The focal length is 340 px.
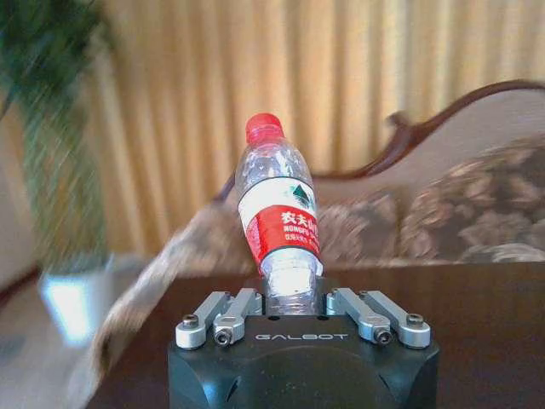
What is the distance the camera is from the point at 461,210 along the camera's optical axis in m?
1.32

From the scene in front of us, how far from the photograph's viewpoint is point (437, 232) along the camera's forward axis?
4.360 feet

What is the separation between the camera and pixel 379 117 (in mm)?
2031

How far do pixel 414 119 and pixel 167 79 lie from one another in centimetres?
151.5

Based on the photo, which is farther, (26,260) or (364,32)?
(26,260)

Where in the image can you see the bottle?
(278, 214)

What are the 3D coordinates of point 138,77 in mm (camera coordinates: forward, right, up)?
(2042, -829, 804)

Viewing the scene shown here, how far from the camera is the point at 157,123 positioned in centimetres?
211.6

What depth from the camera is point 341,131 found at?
2094 mm

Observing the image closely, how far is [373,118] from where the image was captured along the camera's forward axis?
203.2 centimetres

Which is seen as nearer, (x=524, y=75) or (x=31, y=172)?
(x=31, y=172)

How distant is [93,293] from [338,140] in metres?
1.62

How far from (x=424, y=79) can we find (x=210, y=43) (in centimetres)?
129.3

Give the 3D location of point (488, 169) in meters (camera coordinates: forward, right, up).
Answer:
(1.322, 0.849, 0.153)

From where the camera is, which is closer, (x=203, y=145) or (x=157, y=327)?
(x=157, y=327)

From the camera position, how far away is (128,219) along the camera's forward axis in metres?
2.29

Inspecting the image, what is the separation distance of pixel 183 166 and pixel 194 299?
1893 millimetres

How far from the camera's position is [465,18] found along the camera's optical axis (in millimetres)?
1902
